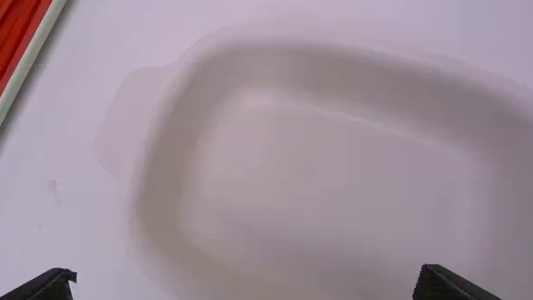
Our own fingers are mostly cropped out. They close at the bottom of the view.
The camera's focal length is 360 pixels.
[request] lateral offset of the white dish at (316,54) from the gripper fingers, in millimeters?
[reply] Maybe 37 mm to the right.
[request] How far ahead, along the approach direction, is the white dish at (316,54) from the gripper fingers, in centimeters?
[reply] The white dish at (316,54): 12.5 cm.
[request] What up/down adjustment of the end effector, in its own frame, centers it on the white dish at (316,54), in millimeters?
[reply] Go 37 mm up.
